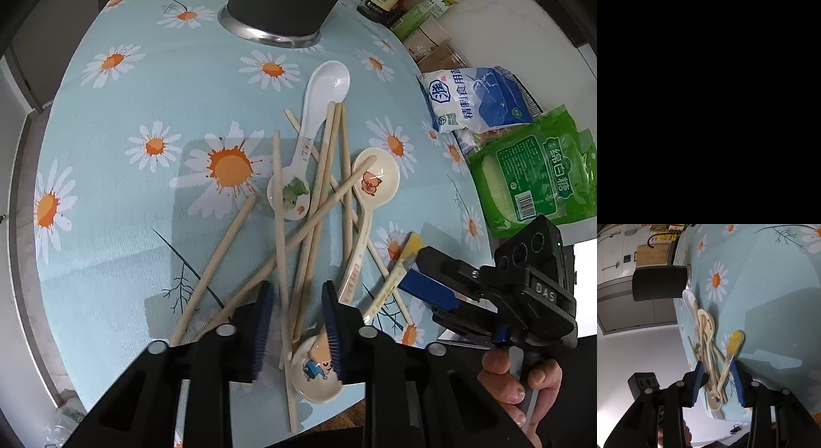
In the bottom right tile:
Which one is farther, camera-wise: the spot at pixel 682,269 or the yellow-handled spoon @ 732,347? The spot at pixel 682,269 is more distant.
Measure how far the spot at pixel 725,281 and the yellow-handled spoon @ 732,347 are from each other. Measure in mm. About 89 millimeters apart.
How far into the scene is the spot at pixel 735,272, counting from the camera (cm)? Roughly 10.8 centimeters from the viewpoint.
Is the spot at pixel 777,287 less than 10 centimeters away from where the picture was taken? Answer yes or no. yes
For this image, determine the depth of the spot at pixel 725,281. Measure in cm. I'd estimate 13.0 centimeters.
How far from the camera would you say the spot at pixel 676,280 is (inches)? About 10.0 inches from the camera.
